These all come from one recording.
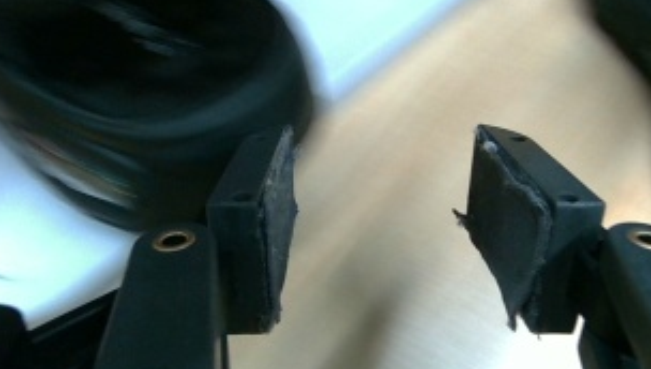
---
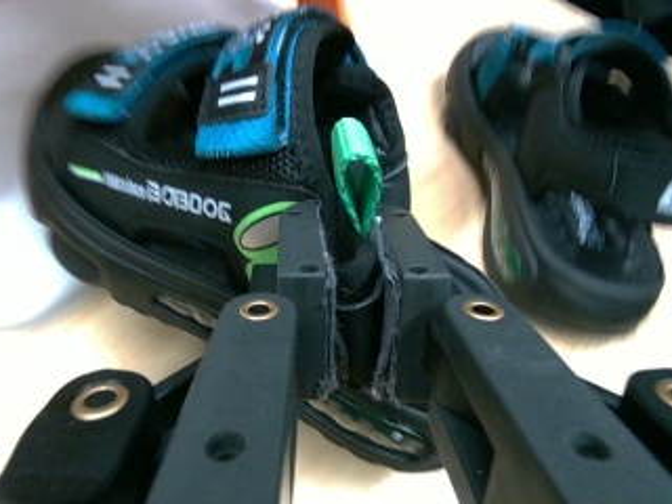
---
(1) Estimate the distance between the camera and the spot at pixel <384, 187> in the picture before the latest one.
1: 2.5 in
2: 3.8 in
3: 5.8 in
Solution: 3
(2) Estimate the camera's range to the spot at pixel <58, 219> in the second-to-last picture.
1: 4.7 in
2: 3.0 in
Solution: 1
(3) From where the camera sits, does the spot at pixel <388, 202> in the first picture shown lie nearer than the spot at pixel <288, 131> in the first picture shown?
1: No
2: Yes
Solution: 1
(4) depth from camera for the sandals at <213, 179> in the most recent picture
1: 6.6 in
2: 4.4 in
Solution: 2
